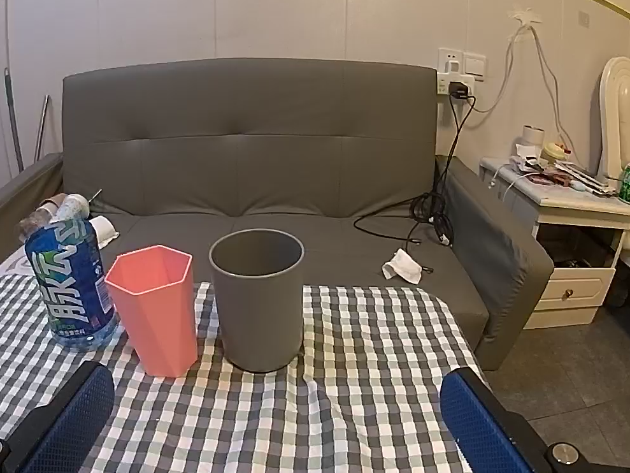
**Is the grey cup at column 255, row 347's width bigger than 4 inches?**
no

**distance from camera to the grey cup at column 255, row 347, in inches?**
12 inches

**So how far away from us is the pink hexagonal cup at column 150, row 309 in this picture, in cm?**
27 centimetres

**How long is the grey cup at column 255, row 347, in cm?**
12 centimetres

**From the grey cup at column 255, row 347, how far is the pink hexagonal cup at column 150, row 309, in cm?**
9 centimetres

